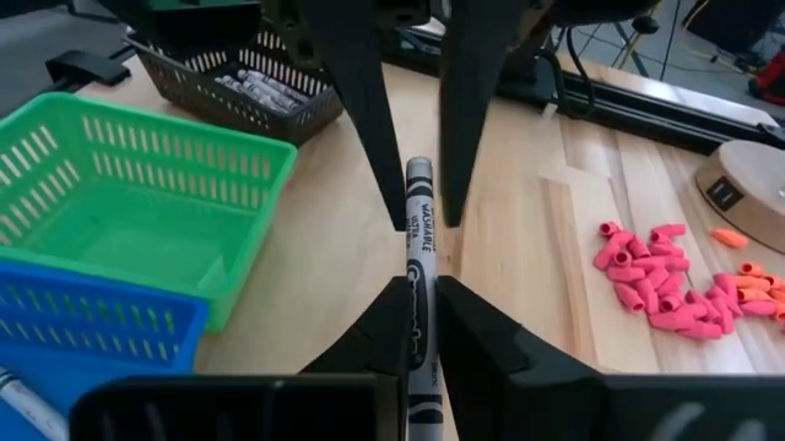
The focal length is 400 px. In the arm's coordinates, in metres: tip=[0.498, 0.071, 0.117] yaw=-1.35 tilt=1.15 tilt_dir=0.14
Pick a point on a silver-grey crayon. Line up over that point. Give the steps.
Silver-grey crayon: at (426, 418)
Spot straight below the gripper: (365, 433)
Error right in the image ≈ -0.001 m
Error up in the image ≈ -0.032 m (measured in the arm's xy plane; from this camera angle, the point appears above the landing spot)
Image right, in the arm's axes = (cos(yaw), sin(yaw)) = (cos(-1.35), sin(-1.35)) = (0.219, -0.976)
Image up, in the arm's axes = (-sin(yaw), cos(yaw)) = (0.976, 0.219)
Move = error right × image right + error up × image up = -0.001 × (0.219, -0.976) + (-0.032) × (0.976, 0.219) = (-0.031, -0.006) m
Goal = tip + move = (0.498, 0.071) + (-0.031, -0.006) = (0.467, 0.065) m
Length of the move = √((-0.031)² + (-0.006)²) = 0.032 m
Lined up already (within 0.02 m)? 0.032 ≥ 0.02, so no
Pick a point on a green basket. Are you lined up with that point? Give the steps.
Green basket: at (140, 190)
Spot straight below the gripper: (365, 433)
Error right in the image ≈ -0.160 m
Error up in the image ≈ 0.138 m
Image right, in the arm's axes = (cos(yaw), sin(yaw)) = (cos(-1.35), sin(-1.35)) = (0.219, -0.976)
Image up, in the arm's axes = (-sin(yaw), cos(yaw)) = (0.976, 0.219)
Move = error right × image right + error up × image up = -0.160 × (0.219, -0.976) + 0.138 × (0.976, 0.219) = (0.100, 0.186) m
Goal = tip + move = (0.498, 0.071) + (0.100, 0.186) = (0.598, 0.257) m
Length of the move = √(0.100² + 0.186²) = 0.211 m
Lined up (within 0.02 m)? 0.211 ≥ 0.02, so no
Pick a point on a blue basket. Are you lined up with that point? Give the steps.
Blue basket: at (93, 331)
Spot straight below the gripper: (365, 433)
Error right in the image ≈ -0.129 m
Error up in the image ≈ 0.027 m
Image right, in the arm's axes = (cos(yaw), sin(yaw)) = (cos(-1.35), sin(-1.35)) = (0.219, -0.976)
Image up, in the arm's axes = (-sin(yaw), cos(yaw)) = (0.976, 0.219)
Move = error right × image right + error up × image up = -0.129 × (0.219, -0.976) + 0.027 × (0.976, 0.219) = (-0.002, 0.132) m
Goal = tip + move = (0.498, 0.071) + (-0.002, 0.132) = (0.496, 0.203) m
Length of the move = √((-0.002)² + 0.132²) = 0.132 m
Lined up (within 0.02 m)? 0.132 ≥ 0.02, so no
